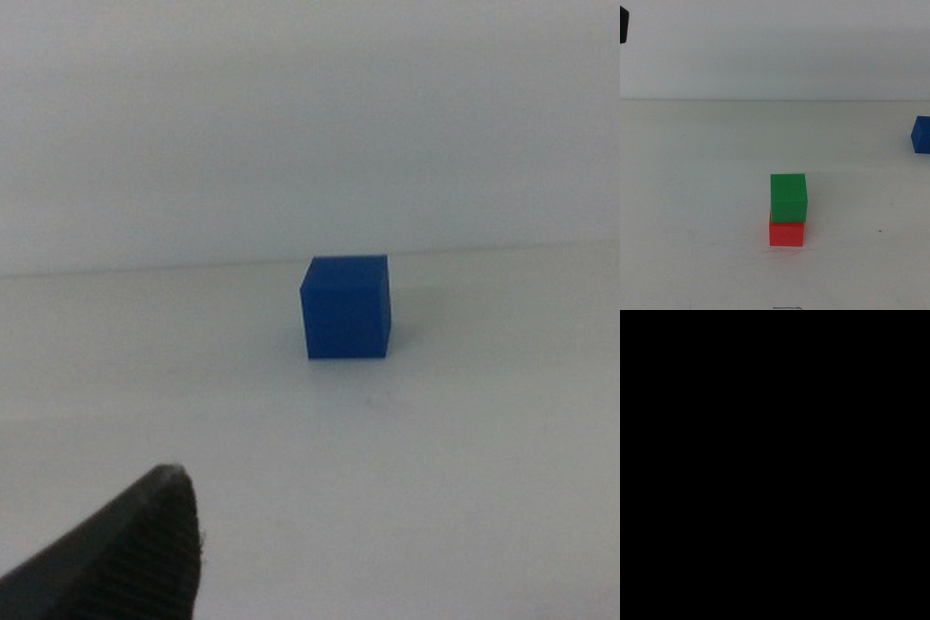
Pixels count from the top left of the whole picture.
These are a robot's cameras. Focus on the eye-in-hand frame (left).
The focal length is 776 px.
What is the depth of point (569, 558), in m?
0.329
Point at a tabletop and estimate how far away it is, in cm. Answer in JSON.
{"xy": [530, 431], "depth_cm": 41.4}
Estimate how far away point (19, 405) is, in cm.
47.7
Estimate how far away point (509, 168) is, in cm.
62.8
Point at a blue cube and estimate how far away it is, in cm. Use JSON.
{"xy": [345, 307], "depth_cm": 47.6}
